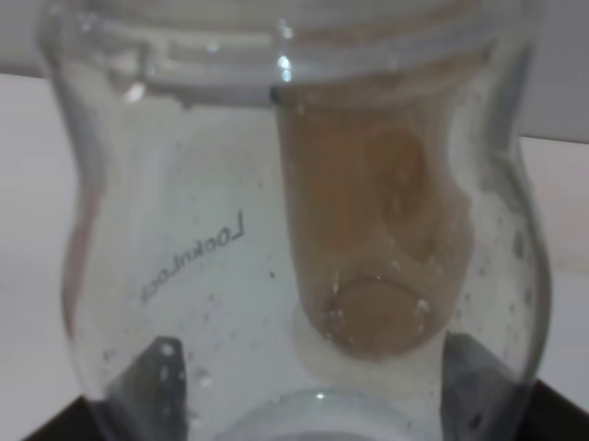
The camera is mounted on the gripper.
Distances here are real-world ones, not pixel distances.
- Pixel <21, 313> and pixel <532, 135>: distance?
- 10.7 inches
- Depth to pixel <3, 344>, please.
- 8.6 inches
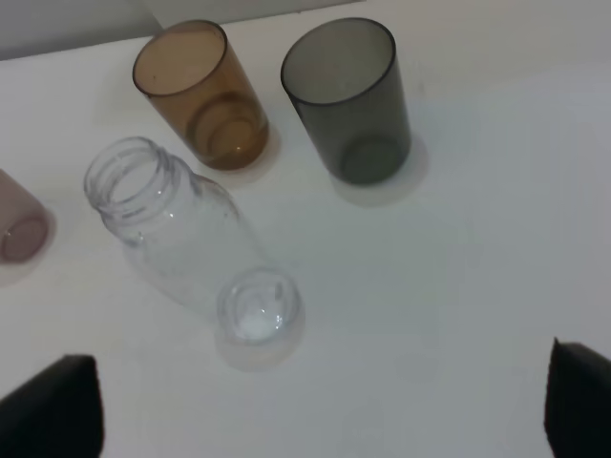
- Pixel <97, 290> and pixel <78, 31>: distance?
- 12.0 inches
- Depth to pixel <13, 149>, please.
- 20.8 inches
